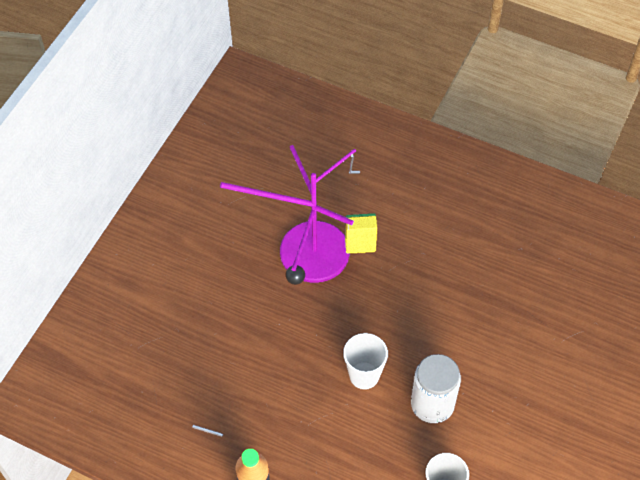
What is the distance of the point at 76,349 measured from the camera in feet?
7.859

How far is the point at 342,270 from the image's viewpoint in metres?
2.485

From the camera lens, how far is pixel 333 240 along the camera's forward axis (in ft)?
8.243

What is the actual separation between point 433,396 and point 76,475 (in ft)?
3.708

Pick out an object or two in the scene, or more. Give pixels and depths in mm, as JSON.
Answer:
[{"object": "sponge", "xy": [361, 233], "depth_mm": 2357}, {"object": "bottle", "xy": [252, 466], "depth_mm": 2085}]

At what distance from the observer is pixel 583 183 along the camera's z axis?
2.603 meters

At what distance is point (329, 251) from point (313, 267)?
5.2 cm

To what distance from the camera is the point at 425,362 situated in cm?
221.4

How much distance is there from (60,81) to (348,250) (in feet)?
2.243

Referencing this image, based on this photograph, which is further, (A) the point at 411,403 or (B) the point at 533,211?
(B) the point at 533,211

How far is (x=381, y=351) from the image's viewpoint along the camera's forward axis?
2304 mm

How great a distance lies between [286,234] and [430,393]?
0.528 meters

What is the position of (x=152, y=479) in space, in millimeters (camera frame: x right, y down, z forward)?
(-325, 464, 2249)

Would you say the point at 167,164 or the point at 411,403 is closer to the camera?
the point at 411,403

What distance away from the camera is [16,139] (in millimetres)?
2050

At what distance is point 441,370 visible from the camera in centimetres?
220.5

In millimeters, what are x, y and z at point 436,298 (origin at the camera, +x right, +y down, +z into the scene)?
(246, 124, 2453)
